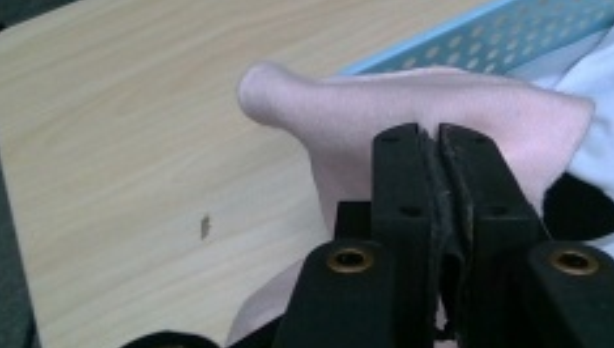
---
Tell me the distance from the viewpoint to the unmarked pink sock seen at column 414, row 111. Estimated at 0.14 meters.
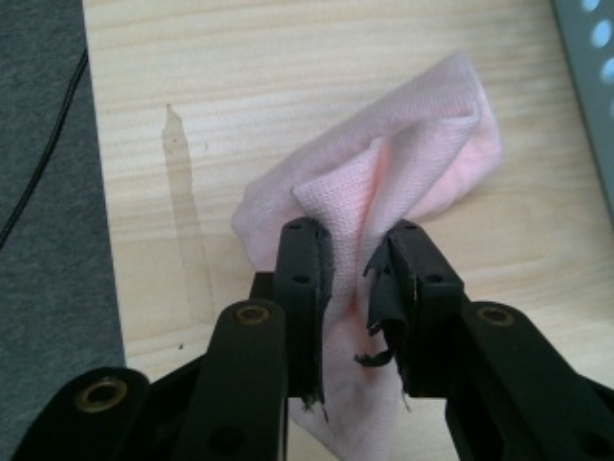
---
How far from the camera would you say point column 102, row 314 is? Looks like 0.79 meters.
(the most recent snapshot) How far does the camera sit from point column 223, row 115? Depth: 0.17 meters.
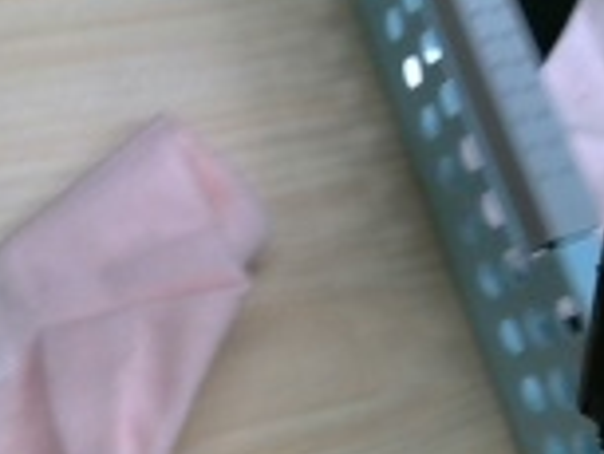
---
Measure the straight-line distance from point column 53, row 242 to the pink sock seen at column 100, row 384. Straight line: 0.04 meters.
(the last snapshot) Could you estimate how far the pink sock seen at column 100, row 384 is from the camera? Looks like 0.23 meters.
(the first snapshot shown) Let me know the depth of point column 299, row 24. Point column 299, row 24 sits about 0.42 meters away.
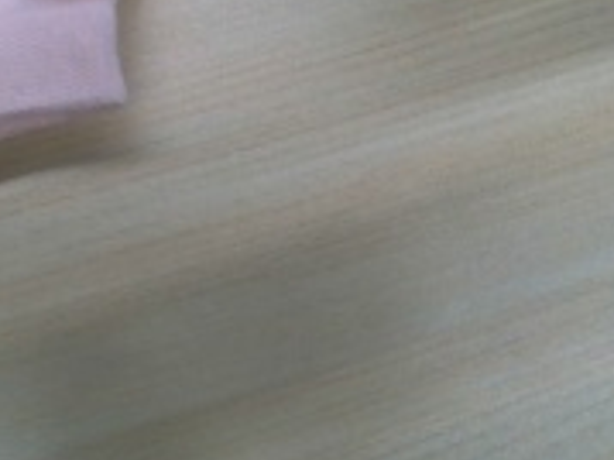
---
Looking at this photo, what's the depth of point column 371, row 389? Maybe 0.14 meters.
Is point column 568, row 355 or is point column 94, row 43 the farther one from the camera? It's point column 568, row 355.
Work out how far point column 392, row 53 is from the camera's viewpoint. About 0.14 meters.
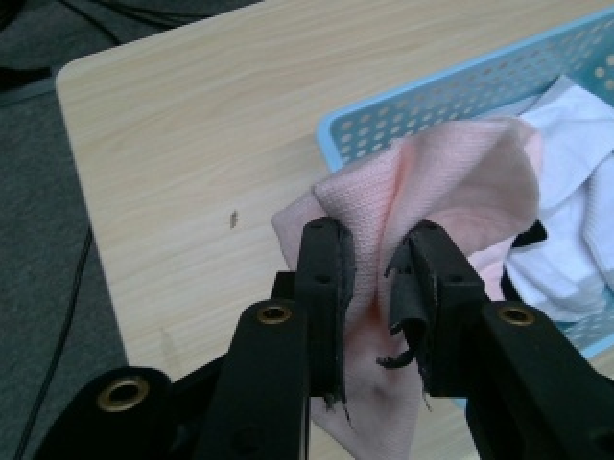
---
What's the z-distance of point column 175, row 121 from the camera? 0.39 meters from the camera.
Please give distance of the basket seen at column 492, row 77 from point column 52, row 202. 1.12 meters or so.
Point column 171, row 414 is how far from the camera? Somewhere near 0.06 meters.
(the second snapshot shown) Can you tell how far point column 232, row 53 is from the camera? It's roughly 0.18 meters from the lens.
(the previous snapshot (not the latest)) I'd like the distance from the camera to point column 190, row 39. I'd say 0.14 meters.
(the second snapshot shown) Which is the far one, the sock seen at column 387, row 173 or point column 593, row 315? The farther one is point column 593, row 315.
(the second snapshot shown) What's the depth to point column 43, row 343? Approximately 0.79 meters.
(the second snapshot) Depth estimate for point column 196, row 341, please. It's roughly 0.16 meters from the lens.
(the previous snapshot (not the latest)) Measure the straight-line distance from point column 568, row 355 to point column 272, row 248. Roughly 0.06 meters in a straight line.
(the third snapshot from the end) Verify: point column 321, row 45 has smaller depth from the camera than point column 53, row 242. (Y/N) N
